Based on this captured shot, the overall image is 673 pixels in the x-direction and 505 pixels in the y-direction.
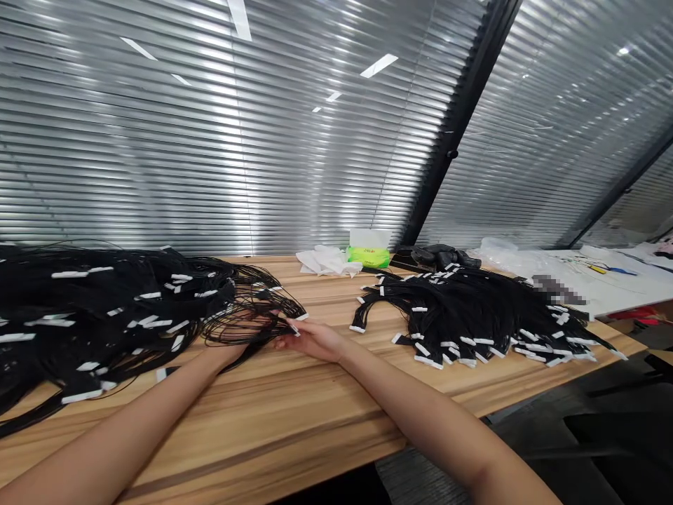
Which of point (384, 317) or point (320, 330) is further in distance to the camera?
point (384, 317)

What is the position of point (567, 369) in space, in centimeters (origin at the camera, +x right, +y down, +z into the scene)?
(44.6, 30.1, 38.2)

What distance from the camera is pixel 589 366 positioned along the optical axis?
390 millimetres

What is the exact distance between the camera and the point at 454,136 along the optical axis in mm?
581

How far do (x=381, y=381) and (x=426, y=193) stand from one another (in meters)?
0.67

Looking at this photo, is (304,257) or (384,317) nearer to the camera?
(384,317)

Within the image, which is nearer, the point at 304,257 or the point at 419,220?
the point at 304,257

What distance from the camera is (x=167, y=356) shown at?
37.0 centimetres

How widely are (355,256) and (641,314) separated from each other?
2.25 m

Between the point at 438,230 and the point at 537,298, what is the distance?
2.435 feet

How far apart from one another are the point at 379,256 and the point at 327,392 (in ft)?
1.52

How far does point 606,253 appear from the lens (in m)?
1.04

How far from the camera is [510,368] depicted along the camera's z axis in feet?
1.24

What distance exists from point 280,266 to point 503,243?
2.891 feet

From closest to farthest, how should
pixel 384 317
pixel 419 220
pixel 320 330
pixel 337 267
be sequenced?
pixel 320 330, pixel 384 317, pixel 337 267, pixel 419 220

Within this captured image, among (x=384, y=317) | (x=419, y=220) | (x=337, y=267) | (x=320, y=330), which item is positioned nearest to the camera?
(x=320, y=330)

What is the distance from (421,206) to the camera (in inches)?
28.13

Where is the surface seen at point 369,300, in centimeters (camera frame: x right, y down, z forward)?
(7.9, 15.0, 52.2)

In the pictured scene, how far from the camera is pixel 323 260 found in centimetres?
62.5

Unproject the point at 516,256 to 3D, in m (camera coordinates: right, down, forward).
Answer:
(0.712, 0.022, 0.801)

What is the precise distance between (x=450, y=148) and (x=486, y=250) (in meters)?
0.54

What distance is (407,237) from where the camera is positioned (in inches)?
32.22

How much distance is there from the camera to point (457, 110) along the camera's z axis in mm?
543
